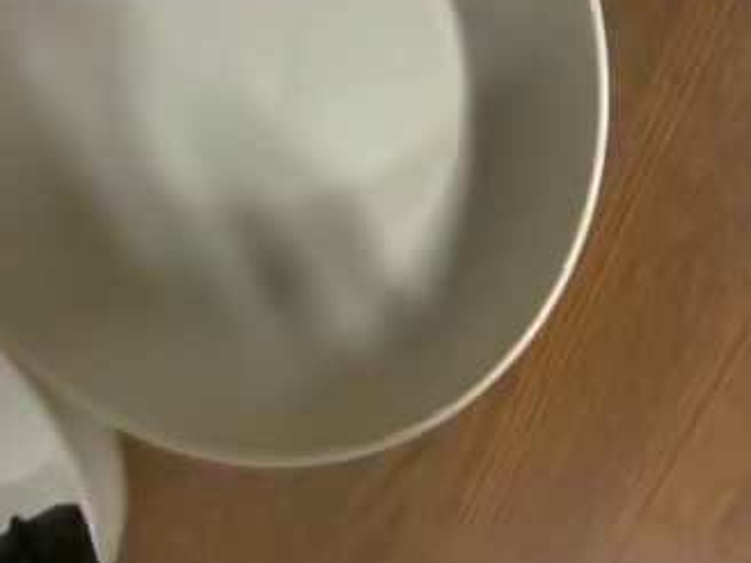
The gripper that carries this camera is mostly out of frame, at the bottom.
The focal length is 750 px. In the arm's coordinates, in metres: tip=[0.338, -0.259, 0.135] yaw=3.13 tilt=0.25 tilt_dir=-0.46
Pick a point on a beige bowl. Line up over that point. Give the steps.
Beige bowl: at (232, 117)
Going straight down, the gripper lands at: (539, 300)
Offset right in the image ≈ -0.105 m
Offset up in the image ≈ 0.036 m
Image right, in the arm's axes = (cos(yaw), sin(yaw)) = (cos(3.13), sin(3.13)) = (-1.000, 0.012)
Image up, in the arm's axes = (-sin(yaw), cos(yaw)) = (-0.012, -1.000)
Move = offset right * image right + offset up * image up = -0.105 * (-1.000, 0.012) + 0.036 * (-0.012, -1.000) = (0.105, -0.037) m
Goal = tip + move = (0.338, -0.259) + (0.105, -0.037) = (0.443, -0.296) m
Length of the move = sqrt(0.105^2 + (-0.037)^2) = 0.111 m
Lined up already (within 0.02 m)? 0.111 >= 0.02, so no
